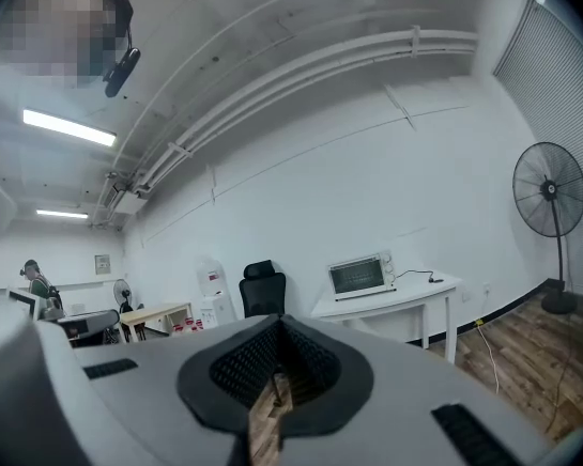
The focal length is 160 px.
Length of the straight line joining the surface at [389, 154] and the surface at [182, 196]? In feet, please. Roughly is fine.
Answer: approximately 9 ft
Depth of the surface at [206, 192] from the viewer? In feet, please. Roughly is fine.
Answer: approximately 7 ft
Can you tell how far the surface at [327, 139] is from the camera? In feet, please. Roughly is fine.
Answer: approximately 5 ft
Find the distance between the surface at [330, 171] and the camera. In feet, please. Roughly is fine.
Answer: approximately 5 ft
What's the distance to the surface at [164, 157] from the camera position? In feet, please. Roughly is fine.
Answer: approximately 5 ft
How far is the surface at [327, 139] to the surface at [206, 192]? In feet, please. Roughly is fine.
Answer: approximately 6 ft
How distant is the surface at [195, 280] from the surface at [330, 171]? In feet, please. Roughly is fine.
Answer: approximately 7 ft
